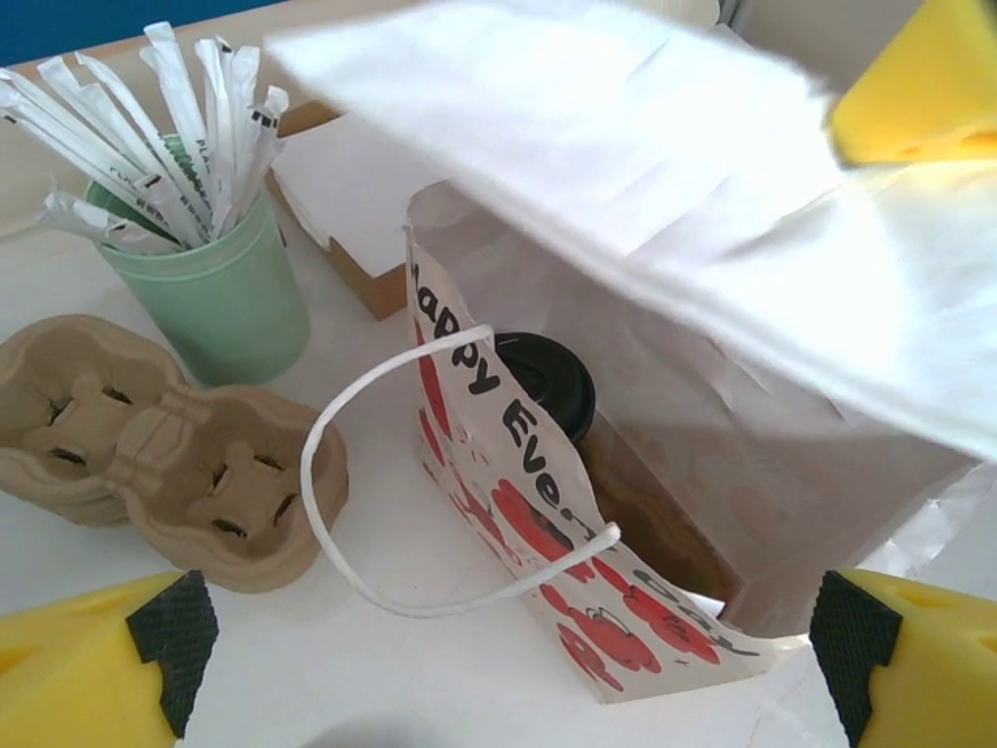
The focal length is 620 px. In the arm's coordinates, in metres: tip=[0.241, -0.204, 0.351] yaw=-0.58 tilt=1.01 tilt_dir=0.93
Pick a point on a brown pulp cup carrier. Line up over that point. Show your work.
Brown pulp cup carrier: pixel (156, 460)
Where the gripper would land: (461, 716)
Error right in the image ≈ -0.178 m
Error up in the image ≈ 0.122 m
Image right, in the arm's axes = (cos(yaw), sin(yaw)) = (cos(-0.58), sin(-0.58)) = (0.836, -0.548)
Image up, in the arm's axes = (-sin(yaw), cos(yaw)) = (0.548, 0.836)
Move = error right · image right + error up · image up = -0.178 · (0.836, -0.548) + 0.122 · (0.548, 0.836) = (-0.082, 0.200) m
Target = tip + move = (0.241, -0.204) + (-0.082, 0.200) = (0.159, -0.004) m
Distance to move = √((-0.082)² + 0.200²) = 0.216 m
Already lined up (within 0.02 m)? 0.216 ≥ 0.02, so no
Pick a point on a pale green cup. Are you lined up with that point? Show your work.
Pale green cup: pixel (211, 296)
Where the gripper would land: (461, 716)
Error right in the image ≈ -0.165 m
Error up in the image ≈ 0.225 m
Image right, in the arm's axes = (cos(yaw), sin(yaw)) = (cos(-0.58), sin(-0.58)) = (0.836, -0.548)
Image up, in the arm's axes = (-sin(yaw), cos(yaw)) = (0.548, 0.836)
Move = error right · image right + error up · image up = -0.165 · (0.836, -0.548) + 0.225 · (0.548, 0.836) = (-0.015, 0.279) m
Target = tip + move = (0.241, -0.204) + (-0.015, 0.279) = (0.226, 0.075) m
Distance to move = √((-0.015)² + 0.279²) = 0.279 m
Lined up (within 0.02 m)? 0.279 ≥ 0.02, so no
